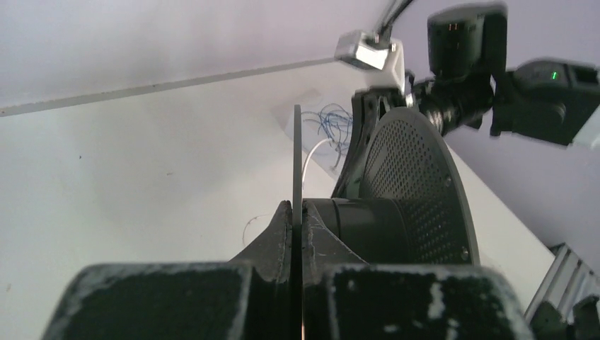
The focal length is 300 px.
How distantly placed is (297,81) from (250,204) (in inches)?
14.33

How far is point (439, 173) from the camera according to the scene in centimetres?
13.3

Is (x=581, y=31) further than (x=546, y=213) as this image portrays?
No

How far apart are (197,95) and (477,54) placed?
0.482 m

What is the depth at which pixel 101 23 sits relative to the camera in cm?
44.4

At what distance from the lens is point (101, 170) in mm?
441

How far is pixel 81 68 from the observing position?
47.9 cm

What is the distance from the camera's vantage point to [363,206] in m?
0.183

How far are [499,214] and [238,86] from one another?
2.179ft

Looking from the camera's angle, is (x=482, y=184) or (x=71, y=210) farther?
(x=482, y=184)

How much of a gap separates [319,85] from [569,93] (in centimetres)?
54.2

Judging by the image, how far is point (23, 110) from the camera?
45.4cm

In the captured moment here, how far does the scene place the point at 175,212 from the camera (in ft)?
1.458

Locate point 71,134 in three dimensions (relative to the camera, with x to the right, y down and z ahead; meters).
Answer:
(-0.348, -0.055, 0.456)

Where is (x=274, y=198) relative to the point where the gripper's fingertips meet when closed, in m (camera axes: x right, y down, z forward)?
(-0.045, 0.029, 0.368)

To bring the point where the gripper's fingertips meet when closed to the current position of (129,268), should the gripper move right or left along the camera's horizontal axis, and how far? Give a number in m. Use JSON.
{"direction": "left", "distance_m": 0.018}

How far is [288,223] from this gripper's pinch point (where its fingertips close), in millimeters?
38

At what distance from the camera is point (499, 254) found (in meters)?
0.630

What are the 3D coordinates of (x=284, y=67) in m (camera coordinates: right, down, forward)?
(-0.041, -0.255, 0.749)

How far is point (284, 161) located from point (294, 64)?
1.044ft

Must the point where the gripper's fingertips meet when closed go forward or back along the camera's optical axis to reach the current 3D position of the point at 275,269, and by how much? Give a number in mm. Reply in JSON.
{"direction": "back", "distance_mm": 78}

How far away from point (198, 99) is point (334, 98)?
310mm

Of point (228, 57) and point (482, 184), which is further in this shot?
point (482, 184)

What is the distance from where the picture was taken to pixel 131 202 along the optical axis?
0.430 meters

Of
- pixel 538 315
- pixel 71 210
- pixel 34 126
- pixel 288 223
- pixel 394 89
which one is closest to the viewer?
pixel 288 223

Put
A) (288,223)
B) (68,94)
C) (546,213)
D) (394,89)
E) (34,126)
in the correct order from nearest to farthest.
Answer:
1. (288,223)
2. (394,89)
3. (34,126)
4. (68,94)
5. (546,213)

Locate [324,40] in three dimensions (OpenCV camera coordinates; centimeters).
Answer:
(5.9, -33.7, 78.1)
